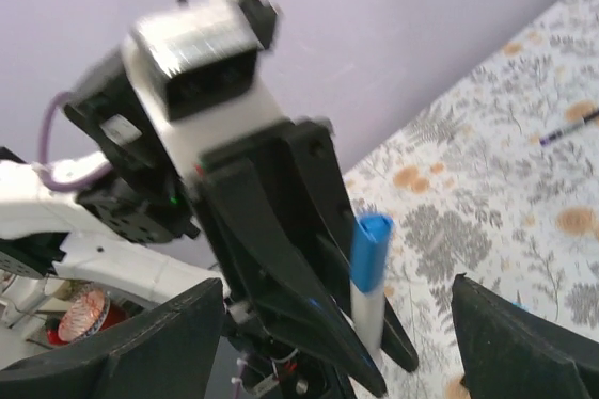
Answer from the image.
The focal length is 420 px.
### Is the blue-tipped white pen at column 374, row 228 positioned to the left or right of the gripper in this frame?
Right.

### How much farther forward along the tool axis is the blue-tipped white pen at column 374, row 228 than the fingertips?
0.006 m.

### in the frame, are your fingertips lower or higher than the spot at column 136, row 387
Higher.

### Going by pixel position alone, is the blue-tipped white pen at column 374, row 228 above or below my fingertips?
Above.

